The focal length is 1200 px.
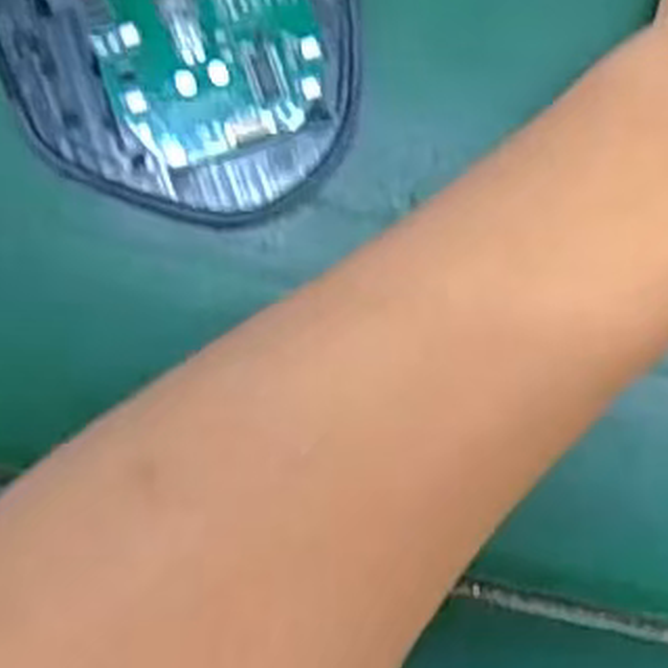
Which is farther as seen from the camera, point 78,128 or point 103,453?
point 78,128

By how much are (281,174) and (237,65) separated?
0.080 feet

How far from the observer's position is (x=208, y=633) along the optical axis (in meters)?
0.193

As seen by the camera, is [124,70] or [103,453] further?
[124,70]

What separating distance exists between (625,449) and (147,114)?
0.124 meters

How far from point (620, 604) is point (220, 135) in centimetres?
13.1

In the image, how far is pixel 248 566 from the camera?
19.5cm

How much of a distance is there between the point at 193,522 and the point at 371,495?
0.095ft

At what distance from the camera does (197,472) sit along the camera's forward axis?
7.98 inches

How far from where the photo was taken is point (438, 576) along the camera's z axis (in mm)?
212

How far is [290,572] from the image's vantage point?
7.69 inches

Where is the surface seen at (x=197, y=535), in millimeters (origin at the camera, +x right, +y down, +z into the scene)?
(-22, 32, 198)

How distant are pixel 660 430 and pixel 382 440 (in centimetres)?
8.5

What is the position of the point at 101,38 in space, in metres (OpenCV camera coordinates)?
(-0.047, -0.060, 0.246)

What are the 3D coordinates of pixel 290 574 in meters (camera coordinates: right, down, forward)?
(-0.007, 0.038, 0.195)

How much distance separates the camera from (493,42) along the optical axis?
271 mm

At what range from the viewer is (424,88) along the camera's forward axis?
0.263m

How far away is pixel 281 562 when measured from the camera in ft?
0.642

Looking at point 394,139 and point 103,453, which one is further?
point 394,139

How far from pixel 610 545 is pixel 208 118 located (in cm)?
12.5

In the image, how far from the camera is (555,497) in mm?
259
